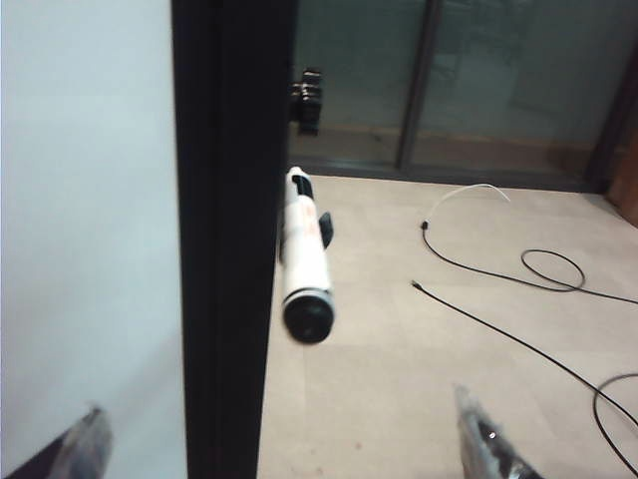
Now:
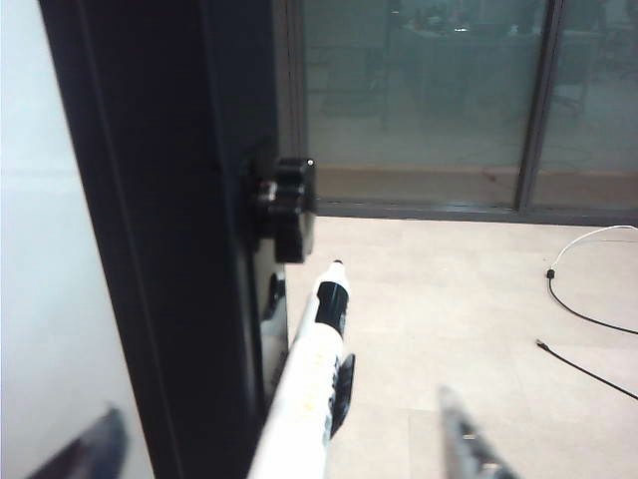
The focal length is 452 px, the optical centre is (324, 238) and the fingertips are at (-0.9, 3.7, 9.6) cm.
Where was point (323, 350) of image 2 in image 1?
[310, 208]
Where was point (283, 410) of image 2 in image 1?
[299, 230]
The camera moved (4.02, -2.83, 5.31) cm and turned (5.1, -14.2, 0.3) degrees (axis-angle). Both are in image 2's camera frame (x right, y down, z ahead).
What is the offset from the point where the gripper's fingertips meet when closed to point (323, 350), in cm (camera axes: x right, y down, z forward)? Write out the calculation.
Same point in image 1: (310, 208)
Lens distortion: small
Without the rotation = (310, 208) rotated by (-5.1, 14.2, -0.3) degrees = (424, 248)
Disparity in y = 248 − 350 = -102 px
Pixels from centre = 248 − 238 = 10 px
Depth = (focal length × move down − pixels from centre × move ahead) / disparity = (452 × (-2.83) − 10 × 5.31) / (-102) = (-1279.16 − 53.1) / (-102) = -1332.26 / (-102) = 13.1 cm
Right of the camera = (x − centre x) × depth / focal length = (323 − 324) × 13.1 / 452 = 0.0 cm
Down from the camera = (y − centre y) × depth / focal length = (350 − 238) × 13.1 / 452 = 3.2 cm
From the fingertips = (right, down, depth) − fingertips = (0.0, 3.2, 13.1) − (-0.9, 3.7, 9.6) = (0.9, -0.5, 3.5) cm
Between the fingers? no
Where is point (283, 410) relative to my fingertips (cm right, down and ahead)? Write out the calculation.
Same point in image 1: (299, 230)
Lens distortion: small
Without the rotation = (299, 230) rotated by (-5.1, 14.2, -0.3) degrees = (412, 271)
Disparity in y = 271 − 410 = -139 px
Pixels from centre = 271 − 238 = 33 px
Depth = (focal length × move down − pixels from centre × move ahead) / disparity = (452 × (-2.83) − 33 × 5.31) / (-139) = (-1279.16 − 175.23) / (-139) = -1454.39 / (-139) = 10.5 cm
Right of the camera = (x − centre x) × depth / focal length = (283 − 324) × 10.5 / 452 = -1.0 cm
Down from the camera = (y − centre y) × depth / focal length = (410 − 238) × 10.5 / 452 = 4.0 cm
From the fingertips = (right, down, depth) − fingertips = (-1.0, 4.0, 10.5) − (-0.9, 3.7, 9.6) = (-0.1, 0.3, 0.9) cm
Between the fingers? maybe
